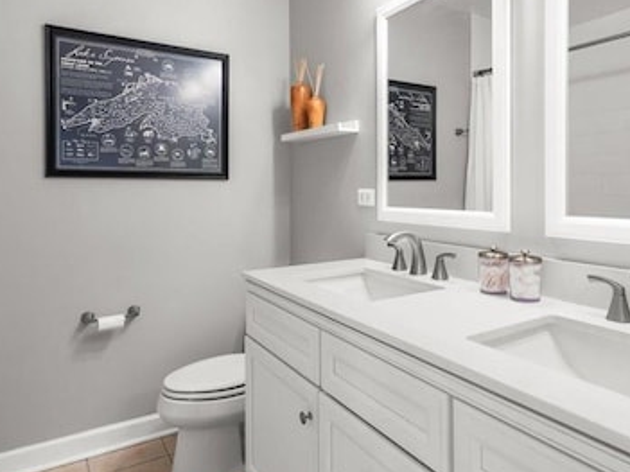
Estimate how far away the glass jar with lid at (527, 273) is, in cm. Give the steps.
Opposite edges: (525, 250), (524, 302)
True span ≈ 13.4 cm
Span in pixels = √((525 - 524)² + (302 - 250)²) = 52 px
Focal length ≈ 460 px
Depth = focal length × true span / span in pixels = 460 × 13.4 / 52 = 118.5 cm
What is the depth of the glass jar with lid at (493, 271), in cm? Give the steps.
Opposite edges: (493, 247), (493, 295)
True span ≈ 13.4 cm
Span in pixels = 295 - 247 = 48 px
Depth = focal length × true span / span in pixels = 460 × 13.4 / 48 = 128.4 cm
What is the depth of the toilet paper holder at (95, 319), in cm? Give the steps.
Opposite edges: (78, 321), (140, 313)
True span ≈ 26.8 cm
Span in pixels = √((140 - 78)² + (321 - 313)²) = 63 px
Depth = focal length × true span / span in pixels = 460 × 26.8 / 63 = 195.7 cm
